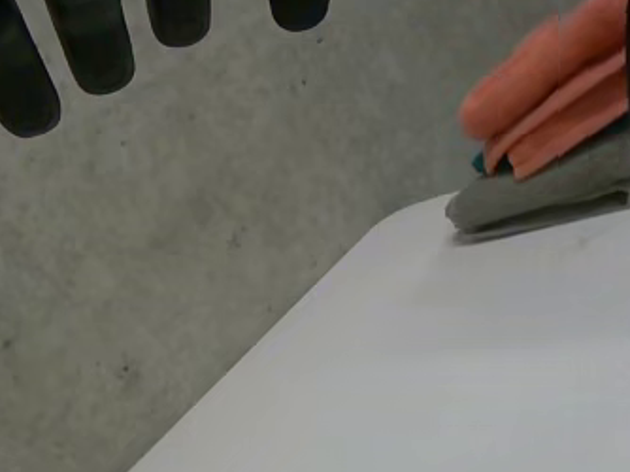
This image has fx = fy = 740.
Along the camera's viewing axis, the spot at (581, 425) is 391 millimeters out.
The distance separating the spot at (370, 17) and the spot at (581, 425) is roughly 825 millimeters.
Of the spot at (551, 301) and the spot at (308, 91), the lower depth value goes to the spot at (551, 301).
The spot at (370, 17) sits 1100 millimeters from the camera.
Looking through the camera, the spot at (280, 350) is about 772 millimeters away.
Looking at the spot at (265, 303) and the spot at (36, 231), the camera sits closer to the spot at (36, 231).
